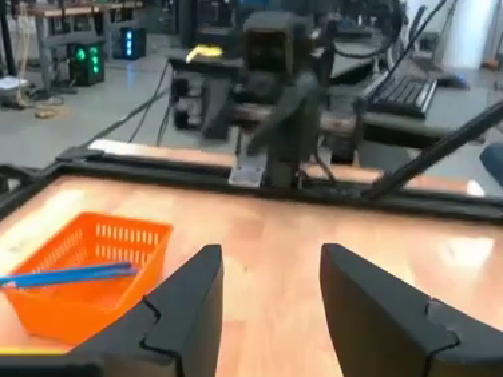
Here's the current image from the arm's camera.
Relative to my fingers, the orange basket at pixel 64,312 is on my left.
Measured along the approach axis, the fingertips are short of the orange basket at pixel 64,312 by 209 millimetres.
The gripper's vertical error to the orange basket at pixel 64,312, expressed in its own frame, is 165 millimetres down.
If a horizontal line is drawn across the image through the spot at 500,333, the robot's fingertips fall above it.
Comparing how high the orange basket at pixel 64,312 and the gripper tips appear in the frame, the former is lower.
